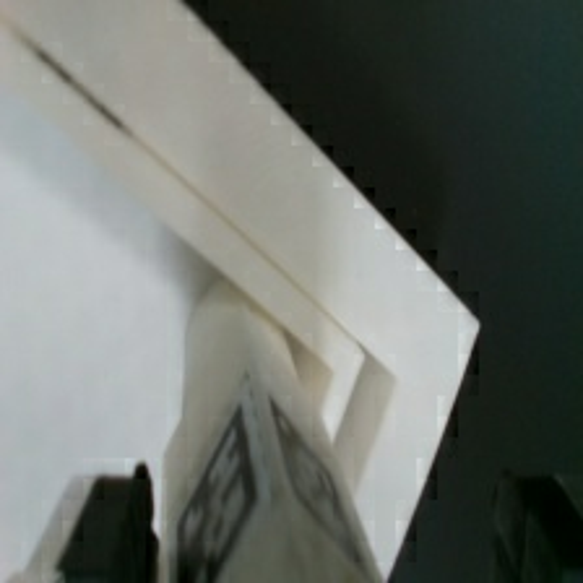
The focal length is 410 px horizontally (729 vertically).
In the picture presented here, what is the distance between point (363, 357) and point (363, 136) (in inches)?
1.71

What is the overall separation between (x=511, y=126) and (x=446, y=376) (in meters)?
0.061

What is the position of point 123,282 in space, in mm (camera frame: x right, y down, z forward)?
(-51, -1, 122)

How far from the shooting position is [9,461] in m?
0.123

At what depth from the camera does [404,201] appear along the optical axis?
141 mm

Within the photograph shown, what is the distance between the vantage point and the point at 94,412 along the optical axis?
126 mm

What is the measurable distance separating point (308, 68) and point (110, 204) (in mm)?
62

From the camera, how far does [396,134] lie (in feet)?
0.449

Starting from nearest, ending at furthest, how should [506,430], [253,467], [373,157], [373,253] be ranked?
[253,467]
[373,253]
[373,157]
[506,430]

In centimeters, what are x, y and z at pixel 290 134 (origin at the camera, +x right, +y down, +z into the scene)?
(-0.1, -2.1, 9.9)

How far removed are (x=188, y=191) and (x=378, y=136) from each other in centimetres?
6.7

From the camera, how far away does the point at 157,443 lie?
13.2cm

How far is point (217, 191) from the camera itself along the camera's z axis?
98 mm

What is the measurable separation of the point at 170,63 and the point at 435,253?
0.323ft

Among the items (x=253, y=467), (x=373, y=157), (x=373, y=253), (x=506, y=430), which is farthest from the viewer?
(x=506, y=430)

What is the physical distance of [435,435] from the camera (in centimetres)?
12.5

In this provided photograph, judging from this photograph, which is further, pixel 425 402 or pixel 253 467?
pixel 425 402

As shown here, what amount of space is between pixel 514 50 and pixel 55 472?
168mm

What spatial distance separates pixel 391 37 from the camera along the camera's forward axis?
131mm

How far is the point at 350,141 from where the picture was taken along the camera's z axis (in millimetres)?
134

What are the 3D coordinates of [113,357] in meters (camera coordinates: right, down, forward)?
(-0.055, 0.012, 0.125)

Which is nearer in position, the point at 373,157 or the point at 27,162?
the point at 27,162

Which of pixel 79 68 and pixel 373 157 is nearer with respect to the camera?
pixel 79 68
